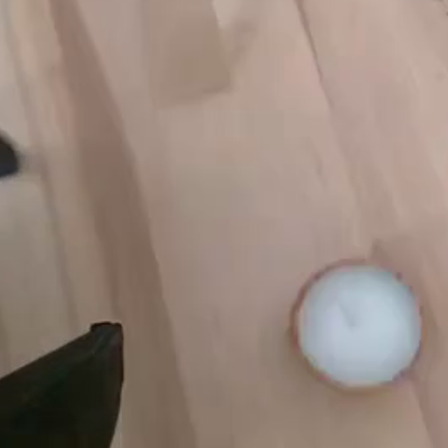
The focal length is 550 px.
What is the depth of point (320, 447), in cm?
27.1
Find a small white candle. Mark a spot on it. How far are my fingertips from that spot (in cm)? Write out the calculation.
Where the fingertips would meet: at (312, 352), depth ≈ 11.0 cm
Small white candle: at (355, 323), depth ≈ 25.0 cm
Forward = object depth - fingertip depth = 25.0 - 11.0 = 14.0 cm
Right of the fingertips ≈ 3.3 cm
Down from the fingertips ≈ 1.1 cm
Total distance = √(forward² + right² + down²) = √(14.0² + 3.3² + 1.1²) = 14.4 cm
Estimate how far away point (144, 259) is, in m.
0.29
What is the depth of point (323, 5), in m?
0.31
